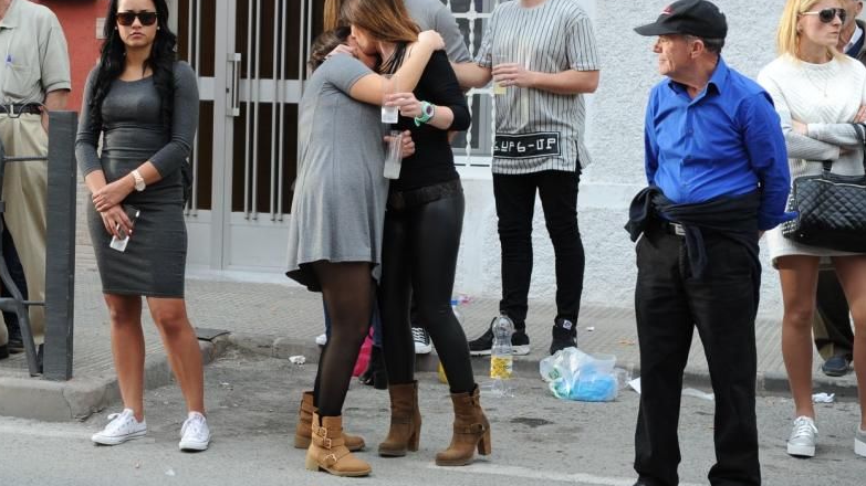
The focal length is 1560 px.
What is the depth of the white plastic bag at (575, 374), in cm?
749.6
